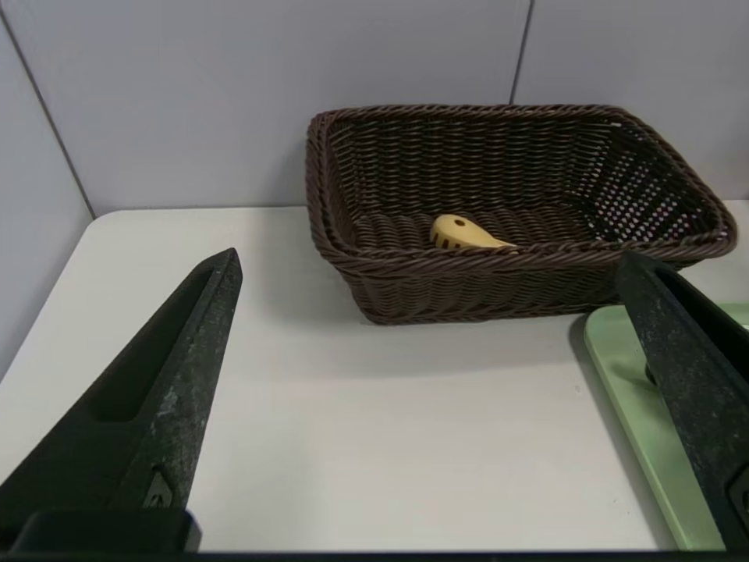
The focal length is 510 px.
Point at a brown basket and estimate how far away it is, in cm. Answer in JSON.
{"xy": [512, 179], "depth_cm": 48.6}
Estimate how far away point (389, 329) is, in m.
0.400
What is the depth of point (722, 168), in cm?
52.0
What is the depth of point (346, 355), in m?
0.381
